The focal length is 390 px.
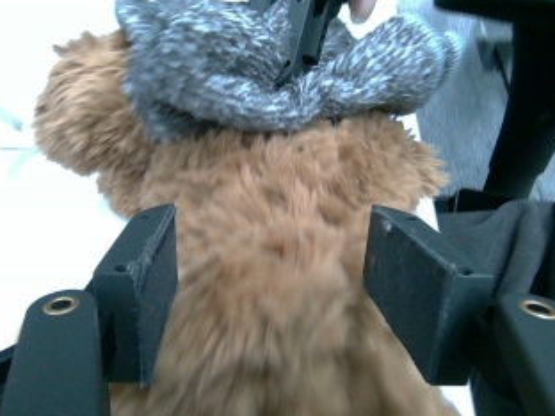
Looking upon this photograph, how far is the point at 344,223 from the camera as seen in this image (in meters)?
0.145

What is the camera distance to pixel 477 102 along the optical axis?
1.241 meters

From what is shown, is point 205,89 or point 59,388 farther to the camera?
point 205,89

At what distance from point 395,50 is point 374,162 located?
1.81 inches

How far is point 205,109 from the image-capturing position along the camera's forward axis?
0.159 m

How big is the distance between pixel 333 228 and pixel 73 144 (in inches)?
5.30

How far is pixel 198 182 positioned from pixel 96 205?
143 millimetres

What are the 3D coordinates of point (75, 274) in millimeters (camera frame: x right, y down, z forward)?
(-131, 43, 238)

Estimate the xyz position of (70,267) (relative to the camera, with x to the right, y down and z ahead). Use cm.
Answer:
(-13.6, 3.9, 24.0)

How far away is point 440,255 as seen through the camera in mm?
79

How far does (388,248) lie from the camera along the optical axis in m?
0.095

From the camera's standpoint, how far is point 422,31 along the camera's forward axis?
0.162 m

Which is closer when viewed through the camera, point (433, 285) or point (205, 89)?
point (433, 285)

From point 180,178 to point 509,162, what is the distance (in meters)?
0.449

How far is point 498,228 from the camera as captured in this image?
377 millimetres

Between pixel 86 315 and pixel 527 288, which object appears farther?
pixel 527 288

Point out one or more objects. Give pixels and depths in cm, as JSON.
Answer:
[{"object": "brown plush toy", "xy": [271, 262], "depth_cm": 13.1}]

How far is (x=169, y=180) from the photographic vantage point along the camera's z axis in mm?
168
